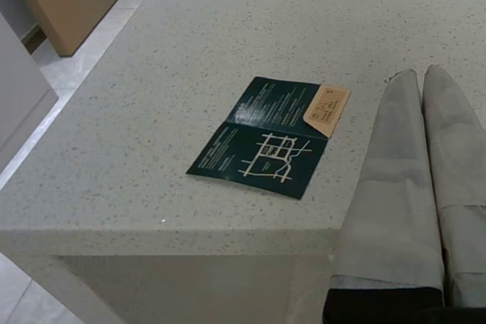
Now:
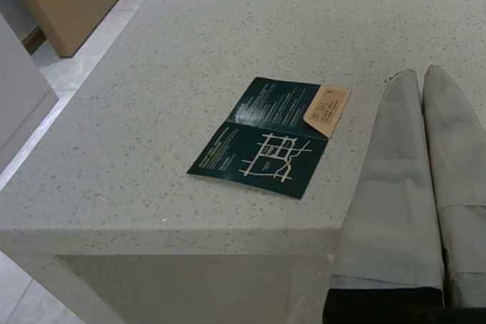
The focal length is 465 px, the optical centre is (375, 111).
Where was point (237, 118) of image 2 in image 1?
[237, 118]
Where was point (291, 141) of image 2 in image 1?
[291, 141]
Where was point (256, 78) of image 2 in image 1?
[255, 78]
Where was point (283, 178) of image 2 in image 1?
[282, 178]
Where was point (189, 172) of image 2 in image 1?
[188, 173]
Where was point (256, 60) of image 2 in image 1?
[256, 60]
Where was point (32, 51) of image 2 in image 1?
[32, 50]
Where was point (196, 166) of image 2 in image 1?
[195, 167]
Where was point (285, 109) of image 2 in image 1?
[285, 108]
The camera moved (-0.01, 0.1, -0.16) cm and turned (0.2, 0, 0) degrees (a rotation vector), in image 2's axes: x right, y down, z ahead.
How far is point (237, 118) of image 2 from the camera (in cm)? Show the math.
Same point in image 1: (237, 118)
Lens distortion: small
With the camera's turn undone = (237, 118) rotated by (-0.2, 0, 0) degrees = (237, 120)
Parallax in y = 120 - 118 = 2 px, too small to triangulate
Depth ~ 40.8 cm
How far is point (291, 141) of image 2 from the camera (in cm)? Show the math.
Same point in image 1: (291, 141)
Lens distortion: small
With the camera's turn undone = (291, 141) rotated by (-0.2, 0, 0) degrees = (291, 143)
Parallax in y = 143 - 141 = 2 px, too small to triangulate
Depth ~ 38.7 cm
